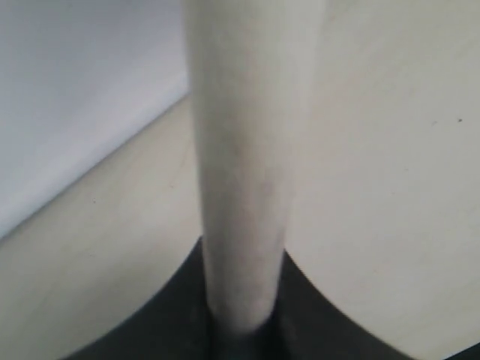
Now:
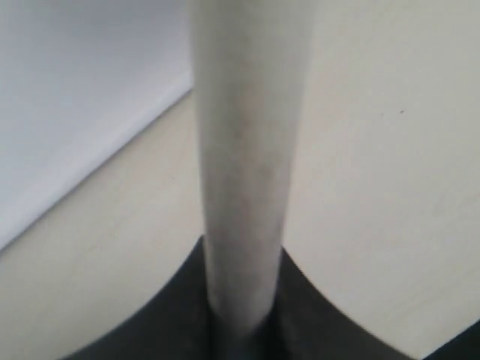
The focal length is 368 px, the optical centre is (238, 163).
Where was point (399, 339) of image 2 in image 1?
[413, 350]
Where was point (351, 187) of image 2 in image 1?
[383, 203]
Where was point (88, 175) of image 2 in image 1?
[69, 180]
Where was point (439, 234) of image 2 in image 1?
[477, 254]
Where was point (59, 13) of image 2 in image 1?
out of view
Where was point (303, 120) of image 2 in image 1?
[334, 126]
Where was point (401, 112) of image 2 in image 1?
[457, 120]
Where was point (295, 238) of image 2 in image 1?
[312, 253]
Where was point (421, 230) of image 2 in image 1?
[457, 250]
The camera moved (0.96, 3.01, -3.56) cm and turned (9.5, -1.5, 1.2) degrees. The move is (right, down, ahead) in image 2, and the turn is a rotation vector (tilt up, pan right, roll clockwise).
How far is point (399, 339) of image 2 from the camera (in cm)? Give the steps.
Match in image 1: (413, 350)
Lens distortion: small
With the camera's turn undone = (413, 350) rotated by (-9.5, 1.5, -1.2) degrees = (450, 434)
Parallax in y = 434 − 339 = 95 px
Pixels from centre = 434 − 163 = 271 px
Depth = (focal length × move down − pixels from centre × move ahead) ÷ parallax = (368 × 3.01 − 271 × (-3.56)) ÷ 95 = (1107.68 − (-964.76)) ÷ 95 = 2072.44 ÷ 95 = 21.8 cm
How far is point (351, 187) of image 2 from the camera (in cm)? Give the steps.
Match in image 1: (383, 203)
Lens distortion: small
With the camera's turn undone = (383, 203) rotated by (-9.5, 1.5, -1.2) degrees = (401, 264)
Parallax in y = 264 − 187 = 77 px
Pixels from centre = 264 − 163 = 101 px
Depth = (focal length × move down − pixels from centre × move ahead) ÷ parallax = (368 × 3.01 − 101 × (-3.56)) ÷ 77 = (1107.68 − (-359.56)) ÷ 77 = 1467.24 ÷ 77 = 19.1 cm
